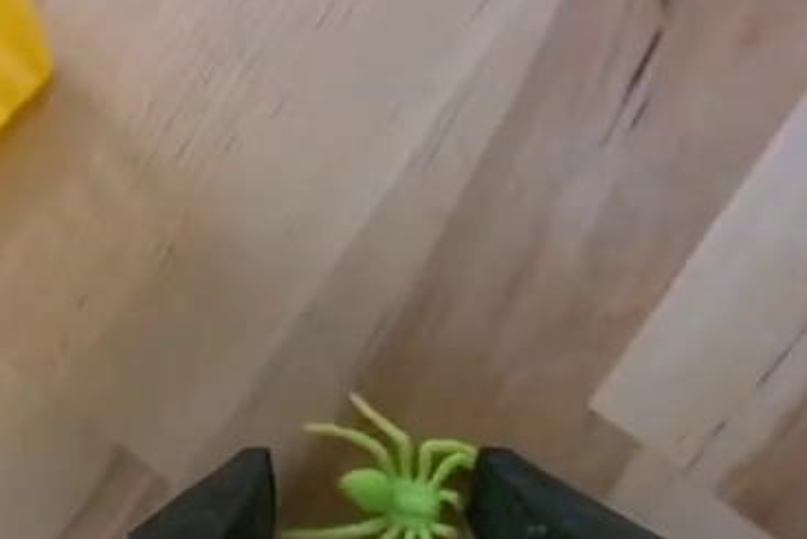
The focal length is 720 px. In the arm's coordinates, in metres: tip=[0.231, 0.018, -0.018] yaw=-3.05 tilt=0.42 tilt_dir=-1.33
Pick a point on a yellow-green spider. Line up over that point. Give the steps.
Yellow-green spider: pixel (381, 500)
Spot straight below the gripper: (387, 487)
Error right in the image ≈ -0.001 m
Error up in the image ≈ -0.002 m
Image right, in the arm's axes = (cos(yaw), sin(yaw)) = (cos(-3.05), sin(-3.05)) = (-0.996, -0.091)
Image up, in the arm's axes = (-sin(yaw), cos(yaw)) = (0.091, -0.996)
Move = error right × image right + error up × image up = -0.001 × (-0.996, -0.091) + (-0.002) × (0.091, -0.996) = (0.001, 0.002) m
New position = tip + move = (0.231, 0.018) + (0.001, 0.002) = (0.232, 0.020) m
Length of the move = √(0.001² + 0.002²) = 0.002 m
Lined up before the move (within 0.02 m)? 0.002 < 0.02, so yes
